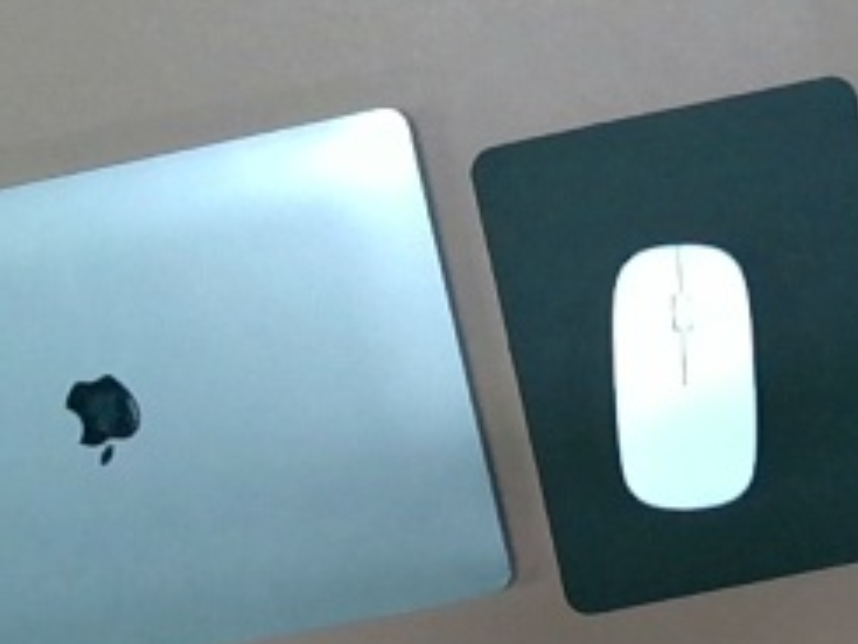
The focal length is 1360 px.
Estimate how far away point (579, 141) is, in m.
0.564
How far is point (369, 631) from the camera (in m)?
0.598
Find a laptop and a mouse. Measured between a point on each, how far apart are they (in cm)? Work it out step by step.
Laptop: pixel (113, 414), depth ~ 57.8 cm
Mouse: pixel (684, 344), depth ~ 56.8 cm
Offset across the image ~ 24.5 cm
Depth offset = 57.8 - 56.8 = 1.0 cm
Distance = sqrt(offset across the image**2 + depth offset**2) = sqrt(24.5**2 + 1.0**2) = 24.5 cm
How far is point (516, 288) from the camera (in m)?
0.574
